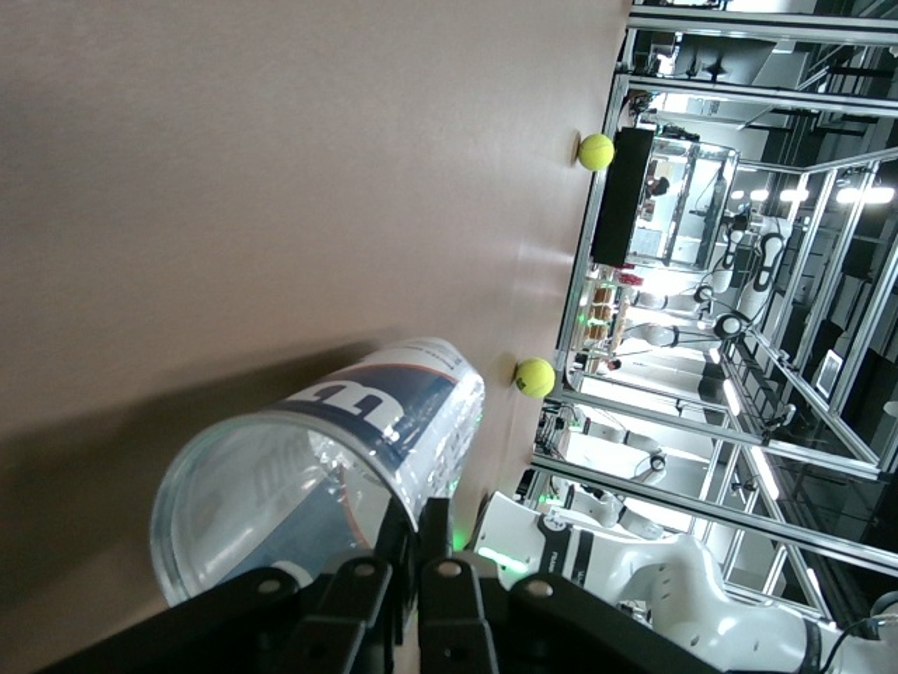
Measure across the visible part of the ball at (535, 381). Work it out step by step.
True size ~ 6.7 cm
Edges: (535, 358), (535, 398)
Apparent size = 398 - 358 = 40 px
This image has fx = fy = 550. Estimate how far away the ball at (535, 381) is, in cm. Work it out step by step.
Depth = focal length * true size / apparent size = 550 * 6.7 / 40 = 92.1 cm
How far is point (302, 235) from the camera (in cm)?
22.8
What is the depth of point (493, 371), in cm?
72.5
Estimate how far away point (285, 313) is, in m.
0.229
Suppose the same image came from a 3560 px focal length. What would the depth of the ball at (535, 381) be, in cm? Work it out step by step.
Depth = focal length * true size / apparent size = 3560 * 6.7 / 40 = 596.3 cm
